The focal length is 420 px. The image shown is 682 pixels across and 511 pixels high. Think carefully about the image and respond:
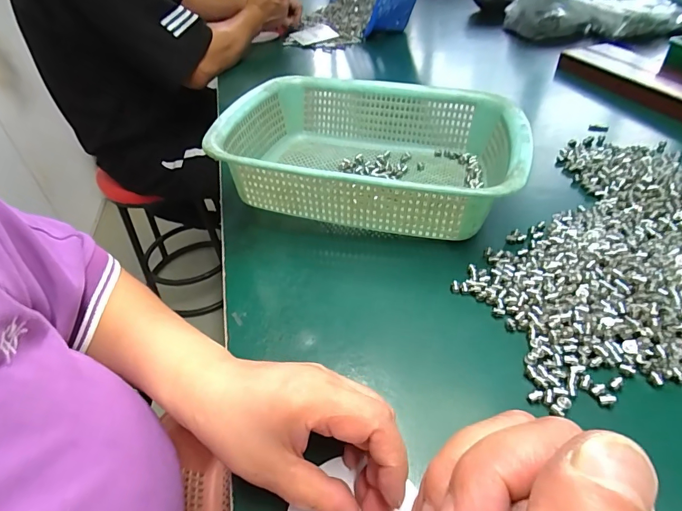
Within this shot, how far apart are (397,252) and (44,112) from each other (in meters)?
1.621

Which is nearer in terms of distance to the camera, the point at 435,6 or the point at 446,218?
the point at 446,218

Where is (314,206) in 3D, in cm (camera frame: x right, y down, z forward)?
(-2.6, -4.6, 39.6)

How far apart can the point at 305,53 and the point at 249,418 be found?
0.935 m

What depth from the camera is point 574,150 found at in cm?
51.0

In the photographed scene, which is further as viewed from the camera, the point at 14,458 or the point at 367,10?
the point at 367,10

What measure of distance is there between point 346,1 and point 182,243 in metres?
0.936

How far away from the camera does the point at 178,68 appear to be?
75.2 centimetres

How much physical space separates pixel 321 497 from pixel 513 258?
25.4cm

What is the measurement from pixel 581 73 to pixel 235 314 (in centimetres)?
71.0

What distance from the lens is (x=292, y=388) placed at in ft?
0.682

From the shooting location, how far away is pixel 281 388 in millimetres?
209

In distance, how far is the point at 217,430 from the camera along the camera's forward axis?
212 mm

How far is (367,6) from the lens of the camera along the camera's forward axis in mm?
1029

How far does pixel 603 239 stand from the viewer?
0.376m

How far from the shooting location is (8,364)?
18.0 cm

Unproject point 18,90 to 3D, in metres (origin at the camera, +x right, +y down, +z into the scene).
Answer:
(-1.115, -0.569, 1.379)

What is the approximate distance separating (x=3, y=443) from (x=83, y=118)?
932 millimetres

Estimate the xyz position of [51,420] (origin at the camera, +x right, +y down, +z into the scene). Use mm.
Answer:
(-131, 75, 181)

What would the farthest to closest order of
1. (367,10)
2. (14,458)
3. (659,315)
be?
(367,10)
(659,315)
(14,458)

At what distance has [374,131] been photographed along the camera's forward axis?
1.767 feet

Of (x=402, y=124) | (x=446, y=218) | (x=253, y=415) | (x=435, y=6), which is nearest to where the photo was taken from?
(x=253, y=415)

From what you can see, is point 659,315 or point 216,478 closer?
point 659,315
